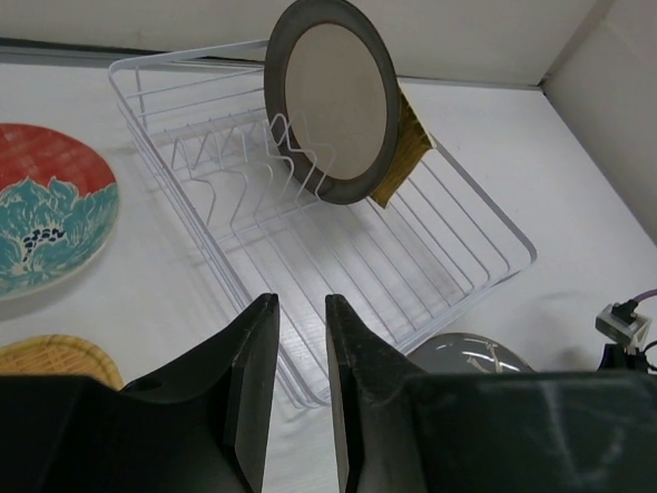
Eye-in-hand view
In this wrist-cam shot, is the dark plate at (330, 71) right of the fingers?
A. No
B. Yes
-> B
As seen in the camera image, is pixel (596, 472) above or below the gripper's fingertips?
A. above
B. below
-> B
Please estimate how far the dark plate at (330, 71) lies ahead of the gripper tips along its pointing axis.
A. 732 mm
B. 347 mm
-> B
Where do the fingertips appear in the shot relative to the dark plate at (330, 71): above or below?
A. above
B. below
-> B
